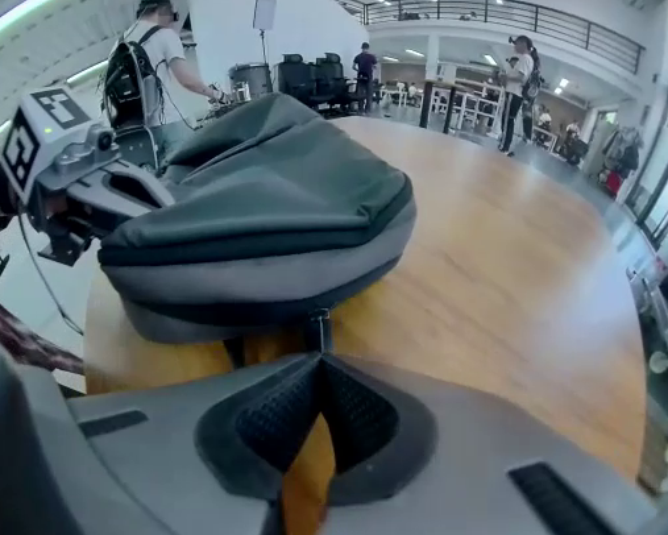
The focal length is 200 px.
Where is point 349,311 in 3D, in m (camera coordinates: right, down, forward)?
(0.013, 0.037, 0.164)

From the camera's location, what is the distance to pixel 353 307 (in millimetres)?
165

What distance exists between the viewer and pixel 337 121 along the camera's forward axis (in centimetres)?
71.4

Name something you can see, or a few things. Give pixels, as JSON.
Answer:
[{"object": "bag", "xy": [254, 207]}]

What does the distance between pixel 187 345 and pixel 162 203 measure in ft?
0.426

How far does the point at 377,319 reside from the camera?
0.519ft

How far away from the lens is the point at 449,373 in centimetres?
12.5

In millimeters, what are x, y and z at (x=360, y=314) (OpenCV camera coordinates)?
(22, 39, 161)

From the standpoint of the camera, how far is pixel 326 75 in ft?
7.861

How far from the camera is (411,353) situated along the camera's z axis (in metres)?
0.138

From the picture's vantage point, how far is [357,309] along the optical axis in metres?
0.165

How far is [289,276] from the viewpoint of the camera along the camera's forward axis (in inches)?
5.02

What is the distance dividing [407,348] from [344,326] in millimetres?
51
